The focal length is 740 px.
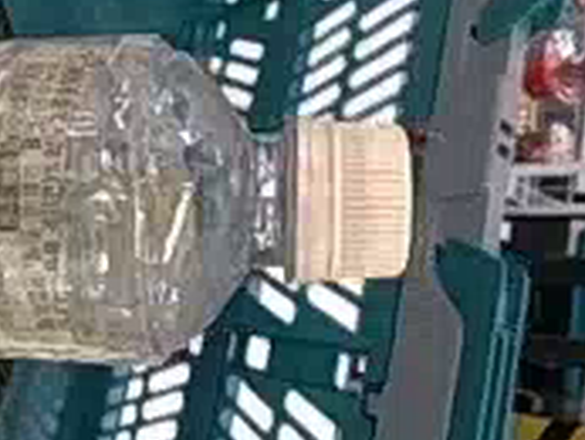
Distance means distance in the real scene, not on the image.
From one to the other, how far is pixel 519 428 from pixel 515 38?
2030 millimetres

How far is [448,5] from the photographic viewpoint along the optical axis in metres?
0.282

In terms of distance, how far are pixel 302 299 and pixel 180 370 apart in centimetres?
8.2

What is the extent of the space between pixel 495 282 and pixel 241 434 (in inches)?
5.07

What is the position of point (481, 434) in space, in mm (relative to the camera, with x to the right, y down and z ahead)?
(57, 65, 225)

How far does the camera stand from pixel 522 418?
2.119m

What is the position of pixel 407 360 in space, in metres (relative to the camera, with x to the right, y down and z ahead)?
(0.038, 0.047, 0.248)

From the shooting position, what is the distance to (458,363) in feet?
0.771

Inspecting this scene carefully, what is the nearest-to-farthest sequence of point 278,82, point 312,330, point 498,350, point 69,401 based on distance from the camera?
point 498,350 → point 312,330 → point 278,82 → point 69,401

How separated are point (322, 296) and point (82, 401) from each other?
0.173 metres

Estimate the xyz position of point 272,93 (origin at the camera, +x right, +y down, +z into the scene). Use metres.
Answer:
(-0.010, -0.061, 0.352)

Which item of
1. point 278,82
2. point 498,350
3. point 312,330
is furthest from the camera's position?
point 278,82

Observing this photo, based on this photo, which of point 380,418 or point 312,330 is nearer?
point 380,418

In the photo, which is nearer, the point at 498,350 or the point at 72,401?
the point at 498,350

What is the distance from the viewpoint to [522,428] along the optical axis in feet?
6.861

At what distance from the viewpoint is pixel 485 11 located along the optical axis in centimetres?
26.5

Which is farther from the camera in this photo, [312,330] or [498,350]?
[312,330]

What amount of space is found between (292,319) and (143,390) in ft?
0.355

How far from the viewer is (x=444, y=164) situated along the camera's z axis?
25.9 centimetres

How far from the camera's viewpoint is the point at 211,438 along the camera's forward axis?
314mm

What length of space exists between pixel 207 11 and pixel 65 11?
0.082 metres

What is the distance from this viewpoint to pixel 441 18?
0.282m

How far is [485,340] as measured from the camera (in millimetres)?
229
